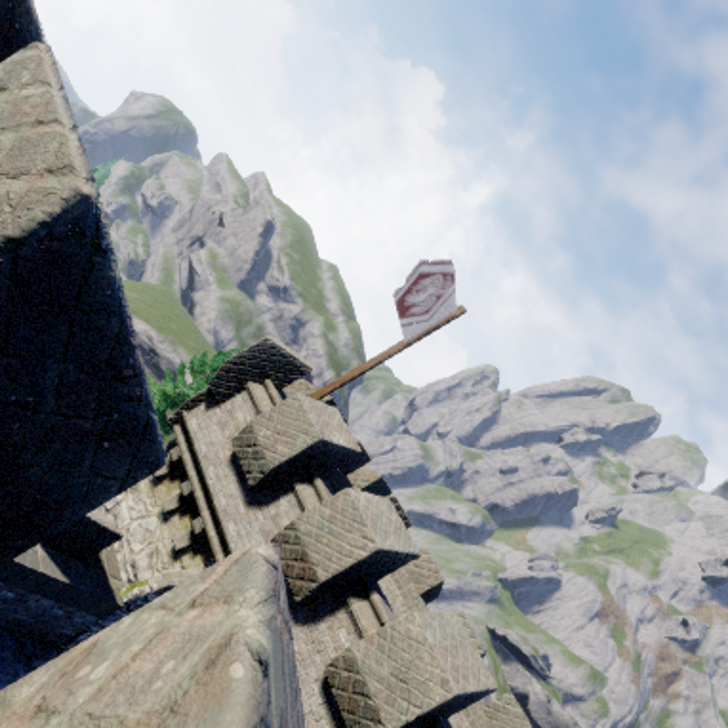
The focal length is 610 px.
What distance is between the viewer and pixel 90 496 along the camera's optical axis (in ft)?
8.12

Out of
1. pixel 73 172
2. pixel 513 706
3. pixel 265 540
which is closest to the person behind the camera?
pixel 73 172

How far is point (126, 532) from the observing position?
1318cm

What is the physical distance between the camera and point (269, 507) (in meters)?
12.0

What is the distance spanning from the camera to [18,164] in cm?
188

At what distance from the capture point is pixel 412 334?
1447cm

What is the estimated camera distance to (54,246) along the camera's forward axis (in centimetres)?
171

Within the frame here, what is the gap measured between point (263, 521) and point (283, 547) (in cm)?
98

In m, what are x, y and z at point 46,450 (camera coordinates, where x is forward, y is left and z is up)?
(2.20, 1.22, -0.33)

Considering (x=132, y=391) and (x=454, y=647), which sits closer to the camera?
(x=132, y=391)

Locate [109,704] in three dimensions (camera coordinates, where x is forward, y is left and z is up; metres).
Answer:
(0.93, 0.42, -0.55)

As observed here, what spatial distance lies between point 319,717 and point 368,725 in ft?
3.36

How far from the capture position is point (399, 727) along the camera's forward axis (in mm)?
8803

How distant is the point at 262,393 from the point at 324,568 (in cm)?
469

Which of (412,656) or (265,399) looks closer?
(412,656)

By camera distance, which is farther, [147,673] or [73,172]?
[73,172]

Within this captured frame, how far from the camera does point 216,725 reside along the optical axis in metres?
0.72

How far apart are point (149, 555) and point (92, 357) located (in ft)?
39.6

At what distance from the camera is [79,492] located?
2.43 metres

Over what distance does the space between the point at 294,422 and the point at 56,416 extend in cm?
1031

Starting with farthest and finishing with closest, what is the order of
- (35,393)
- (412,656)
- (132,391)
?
(412,656) > (132,391) > (35,393)

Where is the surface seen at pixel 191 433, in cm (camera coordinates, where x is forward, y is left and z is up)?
(1356, 402, -162)

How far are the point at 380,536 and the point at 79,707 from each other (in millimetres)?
10038
